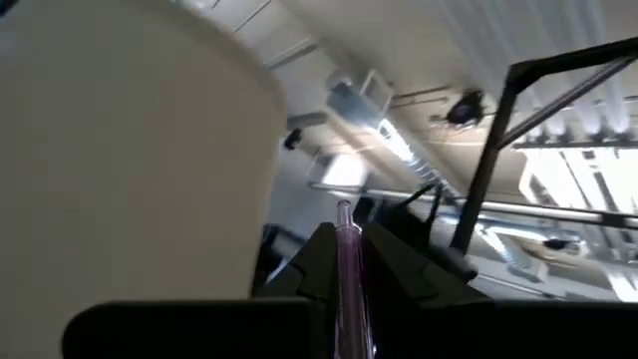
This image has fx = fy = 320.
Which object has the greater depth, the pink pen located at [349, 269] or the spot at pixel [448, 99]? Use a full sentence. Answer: Out of the pink pen located at [349, 269] and the spot at pixel [448, 99], the one further from the camera is the spot at pixel [448, 99].
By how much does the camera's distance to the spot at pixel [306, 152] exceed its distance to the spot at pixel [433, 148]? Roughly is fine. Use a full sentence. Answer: How much farther the spot at pixel [306, 152] is than the spot at pixel [433, 148] from the camera: 5 ft.
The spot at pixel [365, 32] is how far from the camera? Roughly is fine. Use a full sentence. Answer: The z-distance from the camera to the spot at pixel [365, 32] is 9 ft.
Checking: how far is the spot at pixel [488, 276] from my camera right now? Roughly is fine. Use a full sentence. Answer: Relative to the camera, the spot at pixel [488, 276] sits at a depth of 15 ft.
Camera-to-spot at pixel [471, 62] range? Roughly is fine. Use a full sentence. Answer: The range from the camera to the spot at pixel [471, 62] is 6 ft.
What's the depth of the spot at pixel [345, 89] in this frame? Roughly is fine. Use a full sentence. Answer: As far as I can tell, the spot at pixel [345, 89] is 10 ft from the camera.
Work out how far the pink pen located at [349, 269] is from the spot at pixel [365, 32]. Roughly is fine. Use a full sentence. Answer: A straight line from the pink pen located at [349, 269] to the spot at pixel [365, 32] would be 10 ft long.
